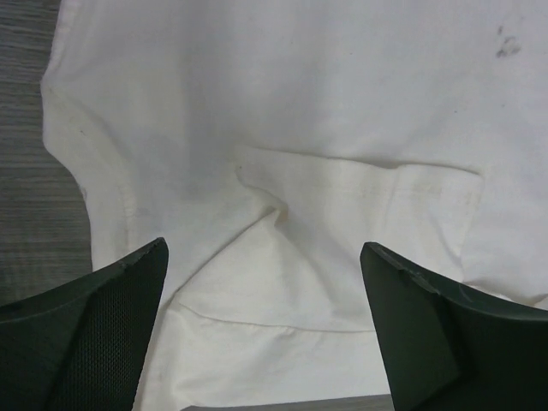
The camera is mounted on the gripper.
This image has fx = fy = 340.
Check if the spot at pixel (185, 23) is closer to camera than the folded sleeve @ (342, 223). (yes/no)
yes

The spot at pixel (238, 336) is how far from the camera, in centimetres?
24.3 centimetres

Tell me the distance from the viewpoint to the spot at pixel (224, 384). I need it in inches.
10.1 inches

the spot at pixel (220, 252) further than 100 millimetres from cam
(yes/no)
yes

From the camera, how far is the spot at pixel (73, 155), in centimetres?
18.3 centimetres

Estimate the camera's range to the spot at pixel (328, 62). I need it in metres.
0.192 metres

